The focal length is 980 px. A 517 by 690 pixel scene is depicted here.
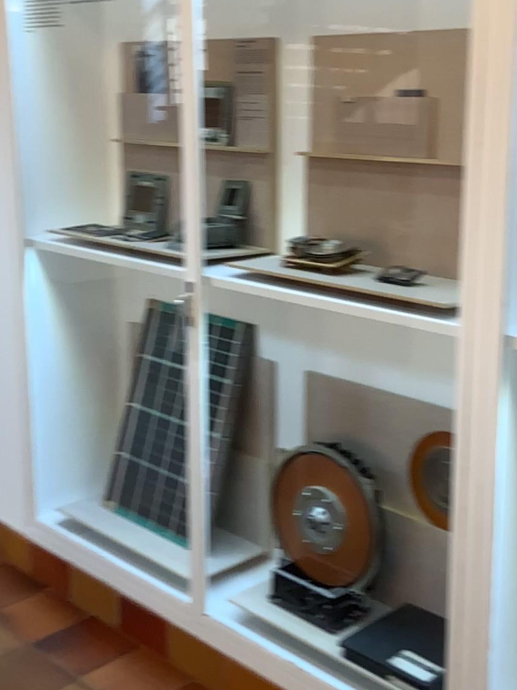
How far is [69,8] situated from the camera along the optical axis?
10.4ft

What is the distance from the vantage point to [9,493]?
353 centimetres

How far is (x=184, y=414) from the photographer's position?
8.77 ft

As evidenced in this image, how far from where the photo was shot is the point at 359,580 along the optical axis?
2.74 metres

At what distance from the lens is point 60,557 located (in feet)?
10.9

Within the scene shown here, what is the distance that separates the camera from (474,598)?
2100mm

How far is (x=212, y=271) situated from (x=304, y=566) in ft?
2.81

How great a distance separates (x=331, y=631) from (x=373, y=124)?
1.34m

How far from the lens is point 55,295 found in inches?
133

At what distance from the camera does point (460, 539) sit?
2.06 meters

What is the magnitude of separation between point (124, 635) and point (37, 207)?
1.37m

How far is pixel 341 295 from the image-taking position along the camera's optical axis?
231cm

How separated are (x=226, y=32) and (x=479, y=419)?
58.0 inches

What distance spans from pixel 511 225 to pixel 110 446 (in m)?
2.07

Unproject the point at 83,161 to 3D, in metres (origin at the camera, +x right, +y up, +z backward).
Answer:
(-0.60, 0.63, -3.33)

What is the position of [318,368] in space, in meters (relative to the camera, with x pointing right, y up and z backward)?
(0.17, -0.07, -2.79)

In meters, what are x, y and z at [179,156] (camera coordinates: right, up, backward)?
(-0.20, 0.48, -2.46)
